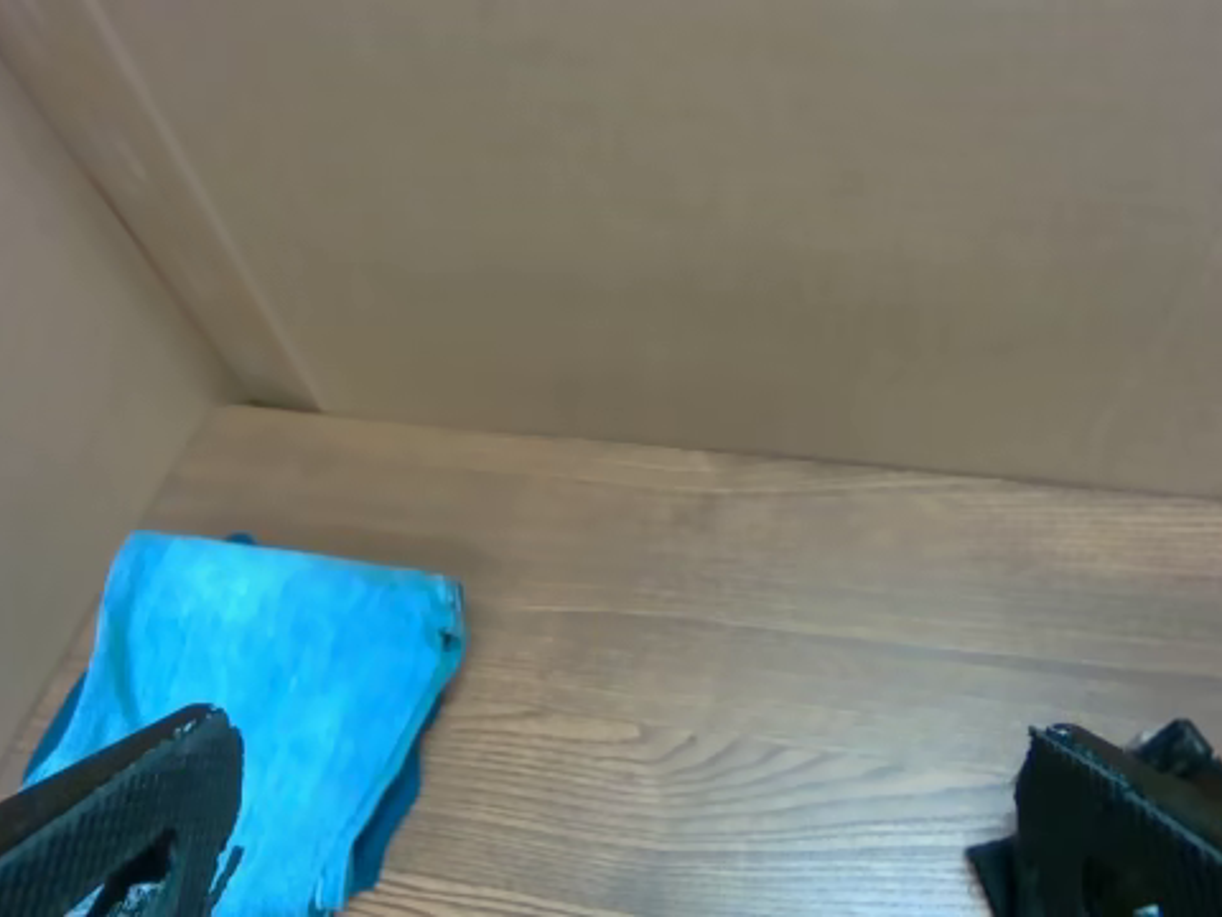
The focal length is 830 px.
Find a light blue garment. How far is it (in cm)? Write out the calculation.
Position in the image: (296, 638)
Endpoints: (95, 651), (395, 771)
Span in the image = sqrt((395 - 95)^2 + (771 - 651)^2) = 323 px
Real span: about 21.6 cm
Depth = focal length * real span / span in the image = 830 * 21.6 / 323 = 55.5 cm
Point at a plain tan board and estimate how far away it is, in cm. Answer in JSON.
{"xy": [19, 370], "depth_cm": 59.8}
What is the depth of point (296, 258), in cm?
63.3
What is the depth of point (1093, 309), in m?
0.554
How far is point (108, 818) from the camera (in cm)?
7.2
